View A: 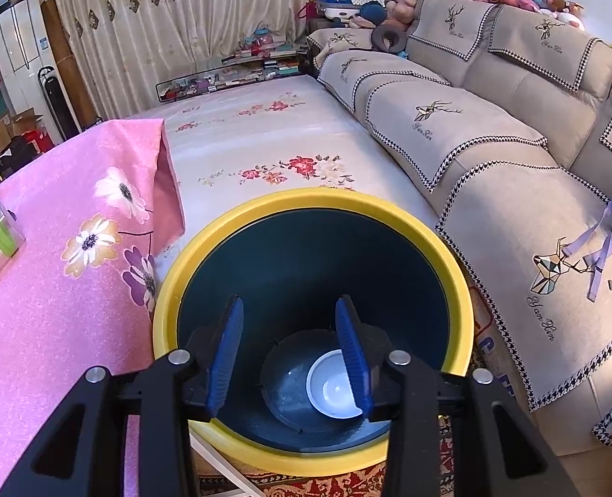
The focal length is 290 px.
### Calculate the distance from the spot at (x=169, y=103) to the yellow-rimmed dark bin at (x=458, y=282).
roughly 244.2cm

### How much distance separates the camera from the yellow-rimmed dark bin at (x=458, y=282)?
About 19.2cm from the camera.

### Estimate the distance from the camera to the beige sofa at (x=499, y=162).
Looks like 63.3cm.

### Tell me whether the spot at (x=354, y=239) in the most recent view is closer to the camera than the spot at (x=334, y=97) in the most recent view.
Yes.

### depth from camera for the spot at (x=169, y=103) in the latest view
Somewhere near 192.0cm.

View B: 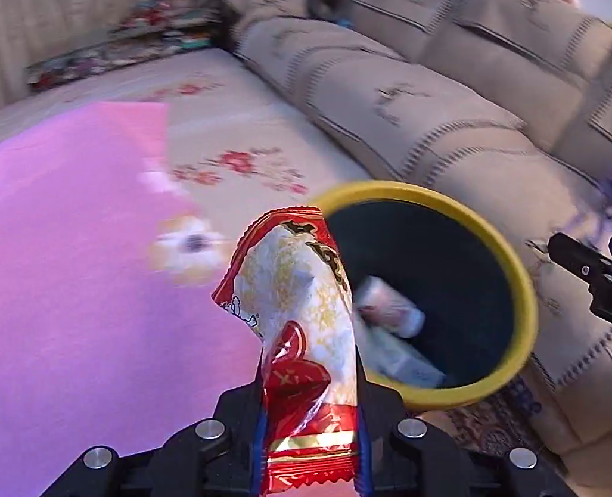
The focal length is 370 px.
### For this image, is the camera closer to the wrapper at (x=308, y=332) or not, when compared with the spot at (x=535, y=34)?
Yes.

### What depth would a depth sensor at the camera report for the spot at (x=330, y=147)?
Depth: 130.9cm.

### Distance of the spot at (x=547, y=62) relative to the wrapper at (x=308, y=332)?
~144.7cm

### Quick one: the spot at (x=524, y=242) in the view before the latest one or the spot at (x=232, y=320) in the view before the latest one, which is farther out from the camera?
the spot at (x=524, y=242) in the view before the latest one

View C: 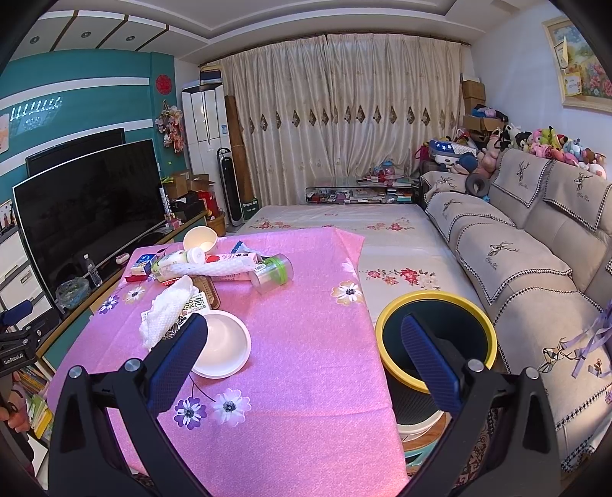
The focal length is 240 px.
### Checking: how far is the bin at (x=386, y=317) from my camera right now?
The depth is 39.9cm.

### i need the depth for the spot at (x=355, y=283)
That's 42.6cm.

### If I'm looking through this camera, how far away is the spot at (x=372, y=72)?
I'd estimate 208.9cm.

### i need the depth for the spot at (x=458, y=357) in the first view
It's 15.8cm away.

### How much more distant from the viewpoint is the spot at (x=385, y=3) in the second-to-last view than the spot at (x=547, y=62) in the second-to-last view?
By about 56.6cm.

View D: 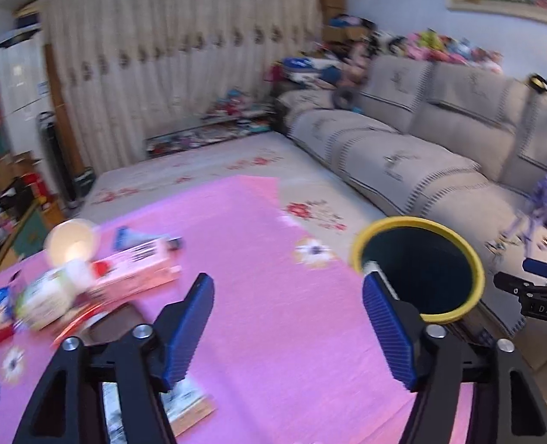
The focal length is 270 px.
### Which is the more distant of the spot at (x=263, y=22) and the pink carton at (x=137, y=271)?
I'd go with the spot at (x=263, y=22).

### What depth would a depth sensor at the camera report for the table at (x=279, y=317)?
The depth is 28.1cm.

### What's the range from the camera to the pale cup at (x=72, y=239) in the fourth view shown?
Maybe 29.2cm.

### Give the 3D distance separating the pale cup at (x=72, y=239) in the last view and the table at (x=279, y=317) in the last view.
Straight line: 29.9cm.

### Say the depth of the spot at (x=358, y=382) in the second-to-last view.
25.2cm from the camera.

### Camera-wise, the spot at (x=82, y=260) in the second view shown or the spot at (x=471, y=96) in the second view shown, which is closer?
It looks like the spot at (x=82, y=260) in the second view shown is nearer.

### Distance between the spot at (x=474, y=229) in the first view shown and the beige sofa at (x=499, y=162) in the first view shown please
Straight line: 21.2cm.

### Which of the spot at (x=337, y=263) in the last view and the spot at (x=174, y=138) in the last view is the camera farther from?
The spot at (x=174, y=138) in the last view is the more distant one.

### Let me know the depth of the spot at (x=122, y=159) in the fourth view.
I'd estimate 249.5cm.

